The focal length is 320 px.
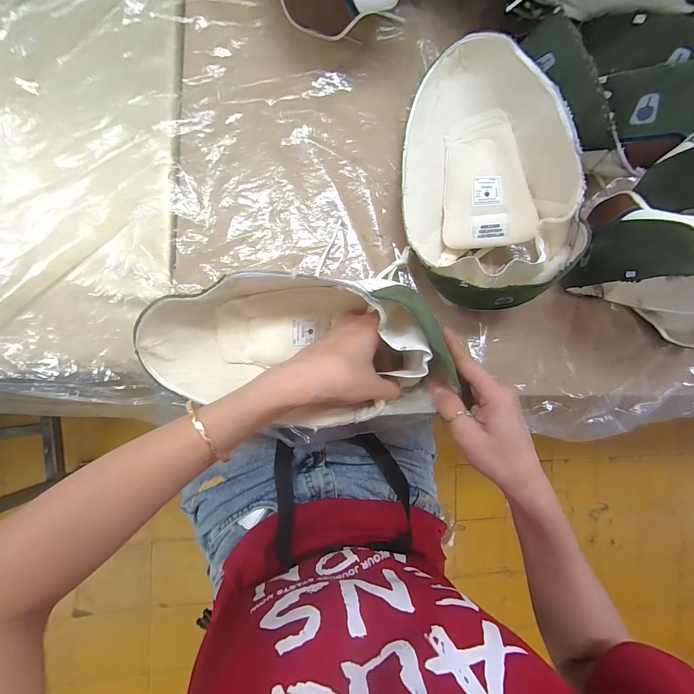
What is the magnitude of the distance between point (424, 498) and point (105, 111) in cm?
54.4

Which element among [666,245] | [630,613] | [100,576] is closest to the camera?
[666,245]

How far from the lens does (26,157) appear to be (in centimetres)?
28.1

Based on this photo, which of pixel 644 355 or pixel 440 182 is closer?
pixel 440 182

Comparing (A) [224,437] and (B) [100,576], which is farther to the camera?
(B) [100,576]

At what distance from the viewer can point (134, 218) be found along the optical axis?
0.295 metres

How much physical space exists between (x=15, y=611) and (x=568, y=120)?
49.7 centimetres

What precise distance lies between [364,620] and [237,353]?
0.230 metres

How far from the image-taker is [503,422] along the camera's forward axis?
0.818 ft

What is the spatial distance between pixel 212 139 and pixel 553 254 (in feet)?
1.135

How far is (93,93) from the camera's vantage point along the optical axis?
0.289 metres

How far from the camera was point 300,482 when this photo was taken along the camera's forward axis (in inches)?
15.27

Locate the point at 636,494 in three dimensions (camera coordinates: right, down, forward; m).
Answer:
(1.133, 0.579, 1.240)

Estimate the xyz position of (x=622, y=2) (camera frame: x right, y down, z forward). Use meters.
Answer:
(0.242, -0.302, 0.278)

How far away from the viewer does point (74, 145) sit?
0.940 ft

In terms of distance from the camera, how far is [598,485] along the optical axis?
124.9 centimetres

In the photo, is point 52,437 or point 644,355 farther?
point 52,437

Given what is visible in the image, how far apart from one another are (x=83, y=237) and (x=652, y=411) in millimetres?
635

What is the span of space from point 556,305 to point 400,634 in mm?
352

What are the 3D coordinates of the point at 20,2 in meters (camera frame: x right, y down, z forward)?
(-0.277, -0.292, 0.269)

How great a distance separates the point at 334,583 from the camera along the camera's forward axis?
0.254 meters

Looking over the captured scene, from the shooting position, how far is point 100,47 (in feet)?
0.943

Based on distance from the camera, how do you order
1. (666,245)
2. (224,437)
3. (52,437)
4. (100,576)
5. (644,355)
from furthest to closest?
(100,576) > (52,437) > (644,355) > (666,245) > (224,437)
